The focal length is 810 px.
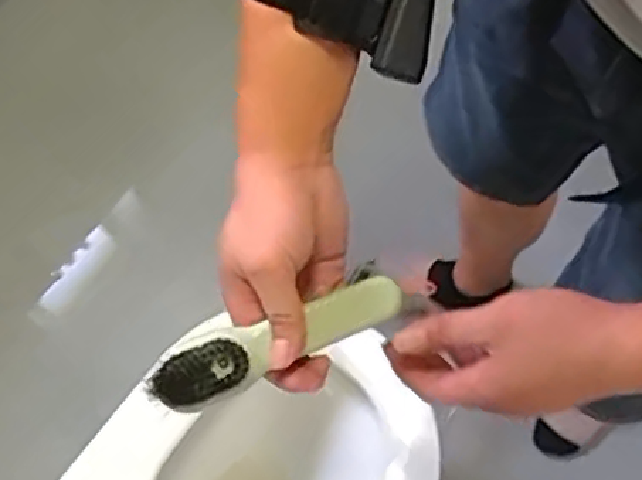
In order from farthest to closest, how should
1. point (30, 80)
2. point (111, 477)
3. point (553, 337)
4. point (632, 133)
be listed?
point (30, 80)
point (111, 477)
point (632, 133)
point (553, 337)

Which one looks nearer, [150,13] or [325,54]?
[325,54]

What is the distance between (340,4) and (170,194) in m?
1.39

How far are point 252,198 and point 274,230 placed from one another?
0.03m

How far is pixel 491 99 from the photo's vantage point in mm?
765

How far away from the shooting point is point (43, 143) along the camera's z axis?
5.598ft

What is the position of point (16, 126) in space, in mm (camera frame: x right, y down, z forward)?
(-641, -239, 1687)

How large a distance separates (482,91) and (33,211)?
1.20 m

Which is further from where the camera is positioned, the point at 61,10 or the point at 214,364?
the point at 61,10

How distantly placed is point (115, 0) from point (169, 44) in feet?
0.48

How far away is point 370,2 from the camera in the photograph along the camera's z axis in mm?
483

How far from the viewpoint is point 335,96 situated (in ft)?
1.68

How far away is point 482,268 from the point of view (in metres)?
1.28

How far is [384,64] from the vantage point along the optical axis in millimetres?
492

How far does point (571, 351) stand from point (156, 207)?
1.44 m

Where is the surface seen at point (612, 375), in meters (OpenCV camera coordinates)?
(0.160, 0.074, 0.450)

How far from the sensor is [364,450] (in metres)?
1.15

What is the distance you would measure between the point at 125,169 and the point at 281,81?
1343 mm

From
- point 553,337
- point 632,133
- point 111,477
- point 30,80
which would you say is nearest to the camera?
point 553,337

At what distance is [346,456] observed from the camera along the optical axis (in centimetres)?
114.9

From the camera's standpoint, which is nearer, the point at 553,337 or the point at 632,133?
the point at 553,337

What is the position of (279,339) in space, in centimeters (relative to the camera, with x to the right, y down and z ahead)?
(-2.5, 6.1, 49.8)

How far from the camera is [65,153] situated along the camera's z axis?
1.72 meters
